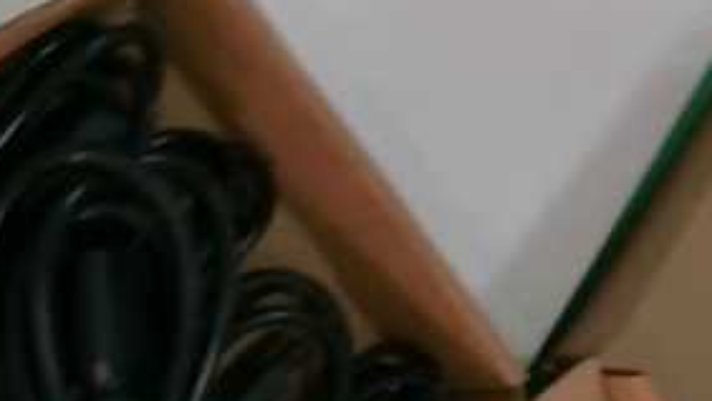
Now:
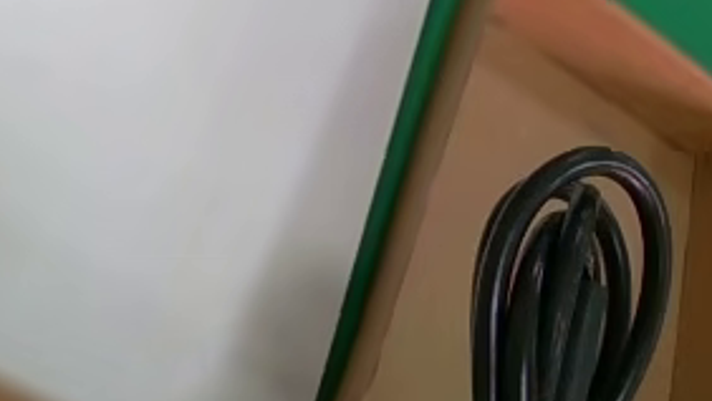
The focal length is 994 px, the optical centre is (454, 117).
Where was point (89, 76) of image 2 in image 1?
[468, 11]
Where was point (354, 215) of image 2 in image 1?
[611, 207]
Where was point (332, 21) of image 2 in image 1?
[639, 44]
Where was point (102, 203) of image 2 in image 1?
[449, 112]
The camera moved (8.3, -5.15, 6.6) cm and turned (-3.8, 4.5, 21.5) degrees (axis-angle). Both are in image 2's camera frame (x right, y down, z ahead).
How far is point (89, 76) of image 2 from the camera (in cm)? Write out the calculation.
Same point in image 1: (468, 11)
Lens distortion: small
With the camera's turn undone = (468, 11) rotated by (3.8, -4.5, -21.5) degrees = (339, -38)
Disparity in x = 339 - 89 = 250 px
Pixels from centre = 339 - 454 = -115 px
Depth = (focal length * move right - pixels from centre * move ahead) / disparity = (994 * 8.3 - (-115) * 6.6) / 250 = (8250.2 - (-759)) / 250 = 9009.2 / 250 = 36.0 cm
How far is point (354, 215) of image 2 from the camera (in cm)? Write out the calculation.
Same point in image 1: (611, 207)
Lens distortion: small
With the camera's turn undone = (611, 207) rotated by (3.8, -4.5, -21.5) degrees = (543, 93)
Disparity in x = 543 - 354 = 189 px
Pixels from centre = 543 - 454 = 89 px
Depth = (focal length * move right - pixels from centre * move ahead) / disparity = (994 * 8.3 - 89 * 6.6) / 189 = (8250.2 - 587.4) / 189 = 7662.8 / 189 = 40.5 cm
